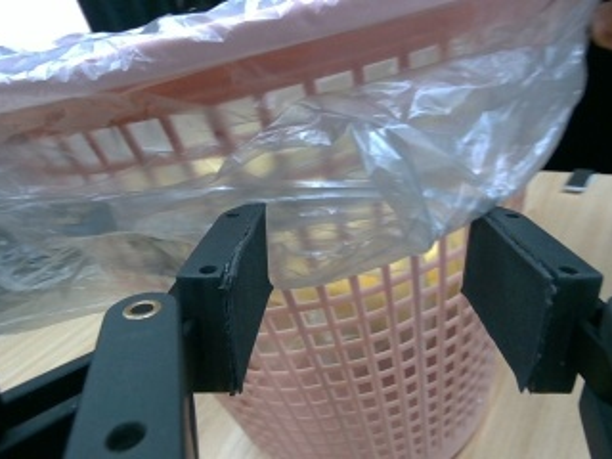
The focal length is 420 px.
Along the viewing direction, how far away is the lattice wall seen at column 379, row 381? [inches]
roughly 7 inches
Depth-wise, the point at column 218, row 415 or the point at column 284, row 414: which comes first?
the point at column 284, row 414
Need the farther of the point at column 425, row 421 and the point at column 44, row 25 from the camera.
the point at column 44, row 25
